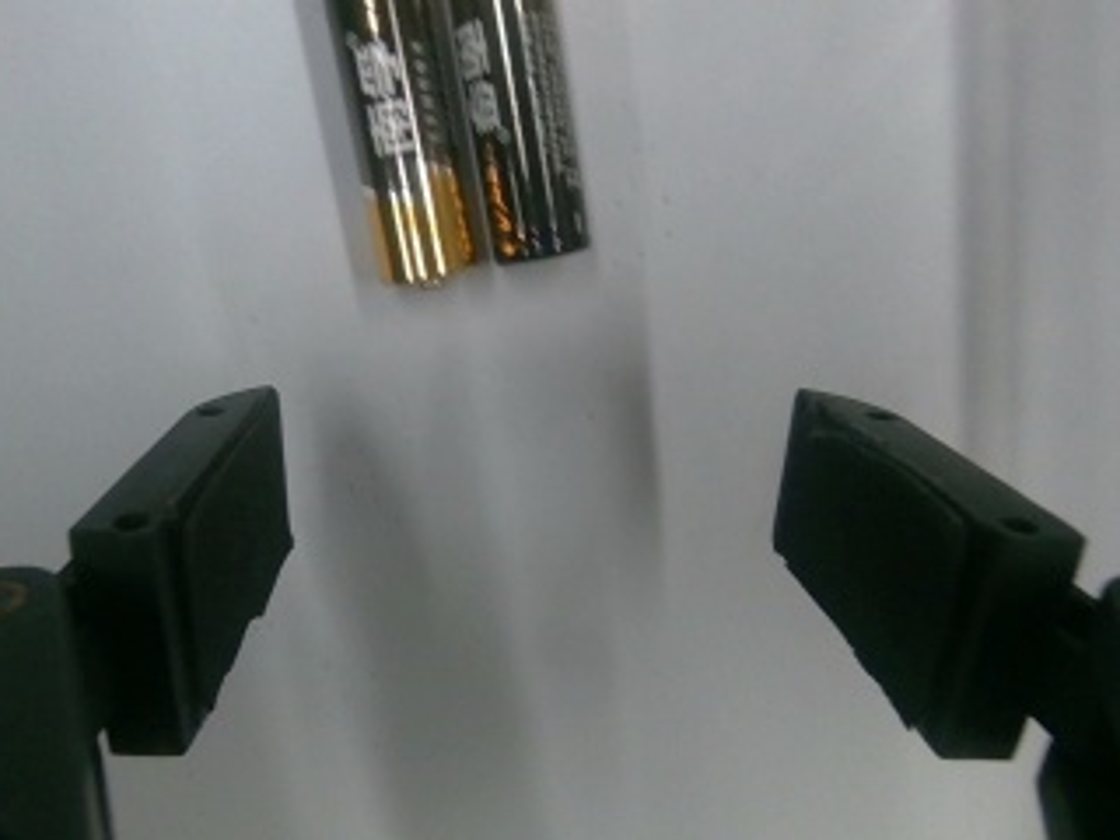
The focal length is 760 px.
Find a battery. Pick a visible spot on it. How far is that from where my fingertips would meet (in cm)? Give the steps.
Where the fingertips would meet: at (531, 464), depth ≈ 11.2 cm
Battery: at (547, 176), depth ≈ 10.3 cm
Ahead = object depth - fingertip depth = 10.3 - 11.2 = -0.9 cm
Right of the fingertips ≈ 0.2 cm
Down from the fingertips ≈ -3.9 cm
Total distance = √(ahead² + right² + down²) = √((-0.9)² + 0.2² + (-3.9)²) = 4.0 cm
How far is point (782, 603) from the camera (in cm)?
13.5
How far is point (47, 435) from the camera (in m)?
0.117
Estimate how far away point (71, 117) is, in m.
0.108
